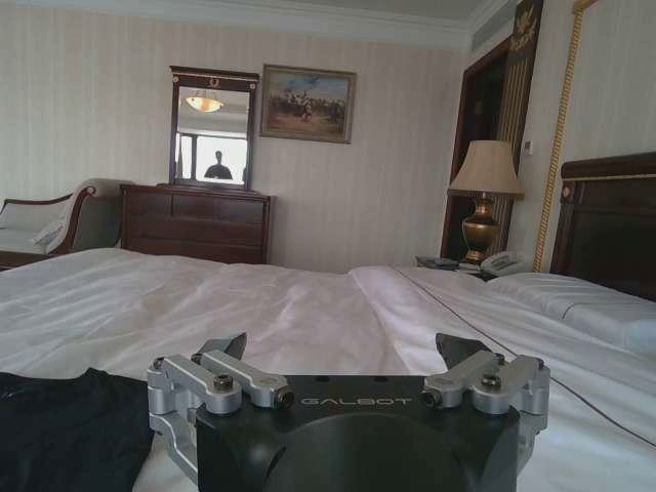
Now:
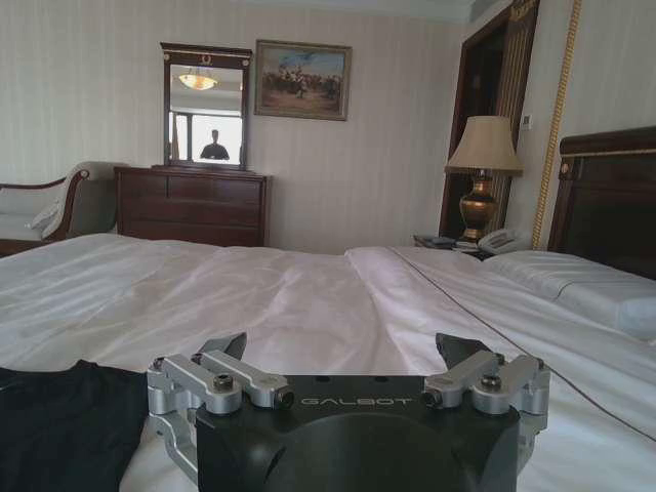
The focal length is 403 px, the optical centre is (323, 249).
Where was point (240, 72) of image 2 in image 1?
[247, 95]
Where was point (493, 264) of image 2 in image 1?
[497, 285]
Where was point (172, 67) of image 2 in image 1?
[181, 89]
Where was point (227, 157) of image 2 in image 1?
[230, 177]
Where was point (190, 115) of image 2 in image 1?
[195, 136]
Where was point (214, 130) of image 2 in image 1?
[218, 151]
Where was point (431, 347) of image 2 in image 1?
[438, 363]
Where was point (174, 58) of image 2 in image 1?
[183, 81]
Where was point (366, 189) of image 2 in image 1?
[368, 210]
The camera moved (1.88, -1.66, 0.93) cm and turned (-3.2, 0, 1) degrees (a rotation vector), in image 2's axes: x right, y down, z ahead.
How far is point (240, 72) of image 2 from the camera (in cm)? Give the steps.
In image 1: (247, 95)
Lens distortion: small
With the camera's turn undone = (247, 95) rotated by (3.2, 0, -1) degrees = (242, 70)
Shift in x = 242 - 240 = 2 px, too small to triangulate
Depth by eye ≈ 336.0 cm
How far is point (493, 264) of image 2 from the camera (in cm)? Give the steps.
In image 1: (497, 285)
Lens distortion: small
With the camera's turn undone = (497, 285) rotated by (3.2, 0, -1) degrees = (497, 259)
Shift in y = 259 - 264 = -5 px, too small to triangulate
Depth by eye ≈ 166.0 cm
